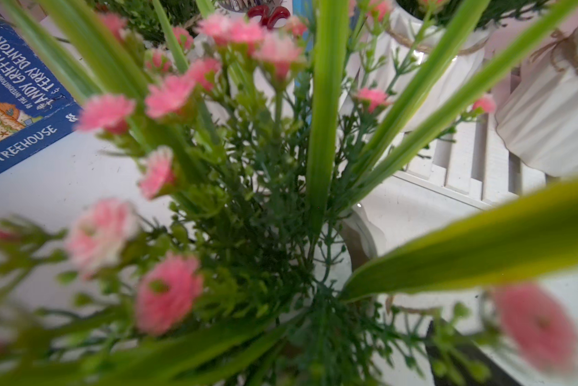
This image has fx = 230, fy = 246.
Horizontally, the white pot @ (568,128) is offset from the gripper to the right.
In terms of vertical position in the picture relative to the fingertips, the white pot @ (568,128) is further up.
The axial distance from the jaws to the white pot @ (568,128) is 11.4cm.
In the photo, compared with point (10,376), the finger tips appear higher.
